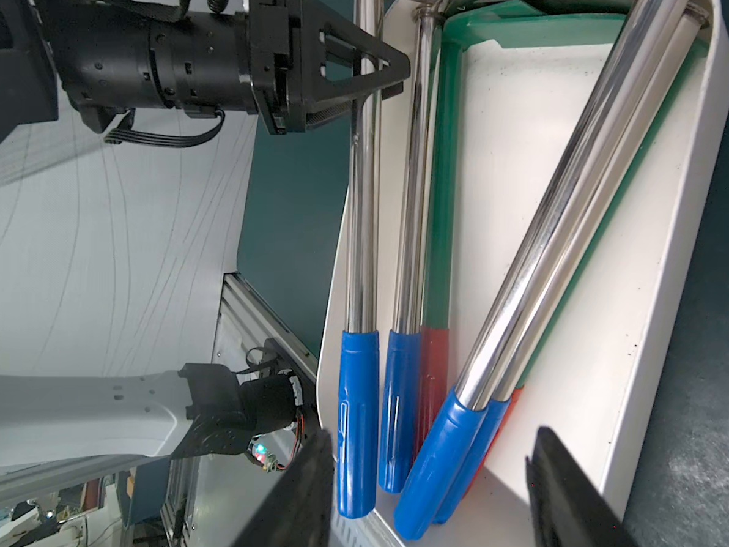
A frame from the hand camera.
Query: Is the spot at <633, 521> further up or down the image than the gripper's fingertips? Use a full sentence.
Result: The spot at <633, 521> is further down in the image.
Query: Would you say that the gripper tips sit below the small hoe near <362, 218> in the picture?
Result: Yes.
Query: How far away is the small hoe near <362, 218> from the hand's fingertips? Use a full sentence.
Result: The small hoe near <362, 218> lies roughly 8 in from the fingertips.
